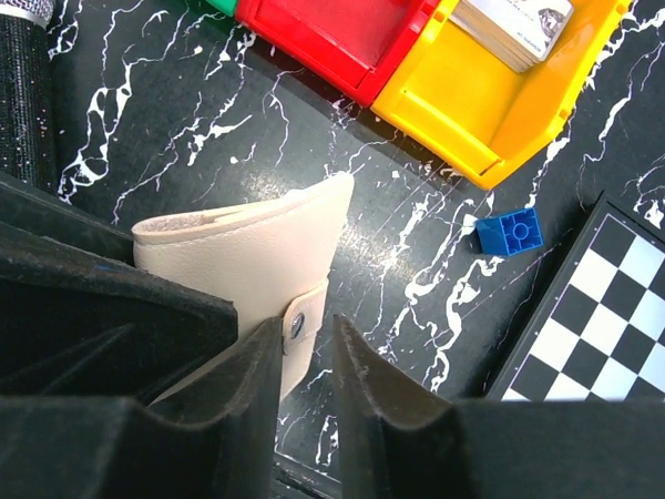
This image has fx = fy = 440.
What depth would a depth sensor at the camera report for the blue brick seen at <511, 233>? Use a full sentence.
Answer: The blue brick seen at <511, 233> is at a depth of 13.7 inches.
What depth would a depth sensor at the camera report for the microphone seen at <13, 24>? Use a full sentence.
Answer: The microphone seen at <13, 24> is at a depth of 11.3 inches.
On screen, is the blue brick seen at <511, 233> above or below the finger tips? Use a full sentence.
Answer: The blue brick seen at <511, 233> appears above the finger tips in the photo.
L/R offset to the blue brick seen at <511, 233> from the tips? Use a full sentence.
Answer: The left/right gap between the gripper fingers and the blue brick seen at <511, 233> measures 6.4 inches right.
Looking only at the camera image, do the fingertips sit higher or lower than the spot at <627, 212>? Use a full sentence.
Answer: The fingertips are lower in the camera image.
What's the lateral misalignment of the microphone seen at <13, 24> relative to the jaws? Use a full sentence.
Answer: Seen from the wrist camera, the microphone seen at <13, 24> is offset from the fingertips by 7.8 inches left.
